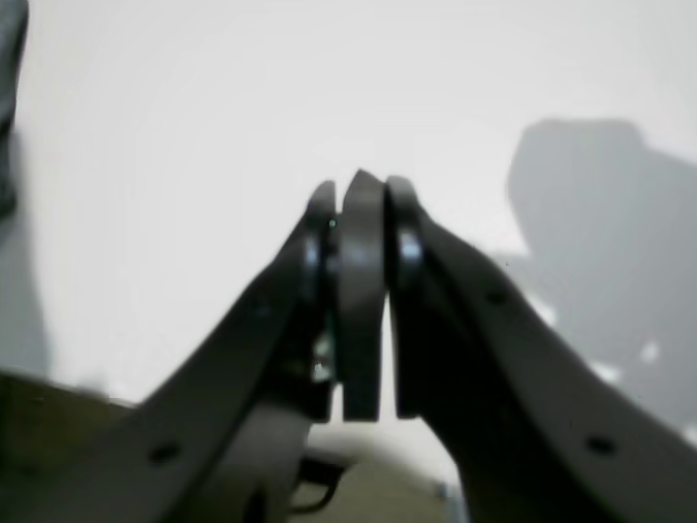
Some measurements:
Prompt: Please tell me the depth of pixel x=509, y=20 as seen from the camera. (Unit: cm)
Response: Approximately 20.6 cm.

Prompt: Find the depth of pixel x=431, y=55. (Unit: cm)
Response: It's 21.8 cm away.

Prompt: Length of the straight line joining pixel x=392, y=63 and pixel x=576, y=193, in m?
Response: ~0.088 m

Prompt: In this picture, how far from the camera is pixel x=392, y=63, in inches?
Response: About 8.8 in from the camera.

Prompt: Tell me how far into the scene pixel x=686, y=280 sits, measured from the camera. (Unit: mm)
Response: Its depth is about 187 mm.

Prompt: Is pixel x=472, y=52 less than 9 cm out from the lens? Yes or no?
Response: No.

